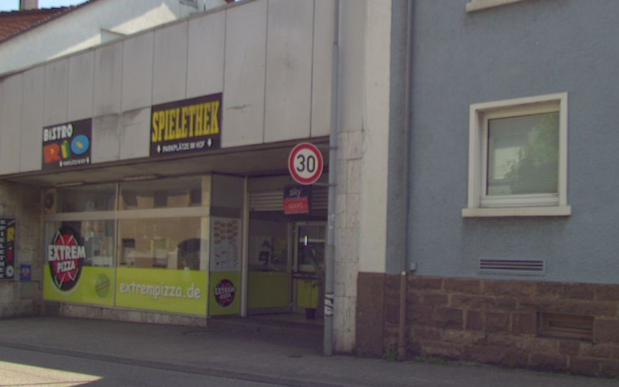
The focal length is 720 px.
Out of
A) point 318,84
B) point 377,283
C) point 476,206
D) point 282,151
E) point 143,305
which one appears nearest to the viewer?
point 476,206

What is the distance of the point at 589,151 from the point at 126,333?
9.69 metres

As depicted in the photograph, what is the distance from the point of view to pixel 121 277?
16.7m

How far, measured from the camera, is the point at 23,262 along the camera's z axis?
18.9m

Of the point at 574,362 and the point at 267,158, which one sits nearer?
the point at 574,362

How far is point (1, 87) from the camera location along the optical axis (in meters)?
18.2

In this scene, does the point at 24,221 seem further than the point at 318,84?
Yes

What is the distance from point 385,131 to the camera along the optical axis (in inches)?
414

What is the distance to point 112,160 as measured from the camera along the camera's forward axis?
1494 cm

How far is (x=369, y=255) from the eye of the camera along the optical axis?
1048 centimetres

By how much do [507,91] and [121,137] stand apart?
8.30 m

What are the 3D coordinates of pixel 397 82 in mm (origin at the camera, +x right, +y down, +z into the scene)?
(1272, -1548, 10503)

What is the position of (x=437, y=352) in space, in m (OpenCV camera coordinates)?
(1.72, 2.09, 9.64)

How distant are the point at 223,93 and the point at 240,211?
3.38 m

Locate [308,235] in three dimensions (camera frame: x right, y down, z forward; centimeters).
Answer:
(-3, 111, 1928)

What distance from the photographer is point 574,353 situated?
856 centimetres

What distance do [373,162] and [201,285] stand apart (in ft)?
19.1

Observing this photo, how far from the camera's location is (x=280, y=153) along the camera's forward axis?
41.8 feet

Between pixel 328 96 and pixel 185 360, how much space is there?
4520 mm

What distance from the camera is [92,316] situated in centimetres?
1740

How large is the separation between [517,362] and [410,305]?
1633 millimetres

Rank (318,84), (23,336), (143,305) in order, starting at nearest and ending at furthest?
(318,84) → (23,336) → (143,305)
